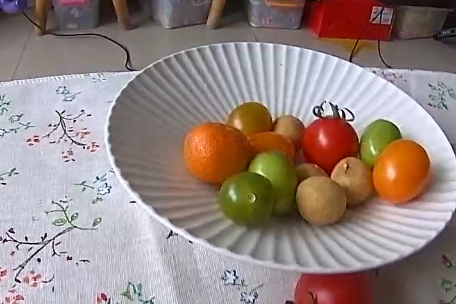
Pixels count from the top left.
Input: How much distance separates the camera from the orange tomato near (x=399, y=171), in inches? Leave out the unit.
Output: 8.9
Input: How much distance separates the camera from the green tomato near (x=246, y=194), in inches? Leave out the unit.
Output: 8.6
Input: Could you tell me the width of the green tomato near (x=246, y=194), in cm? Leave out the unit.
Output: 2.6
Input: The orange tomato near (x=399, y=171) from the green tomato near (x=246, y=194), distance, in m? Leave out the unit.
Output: 0.085
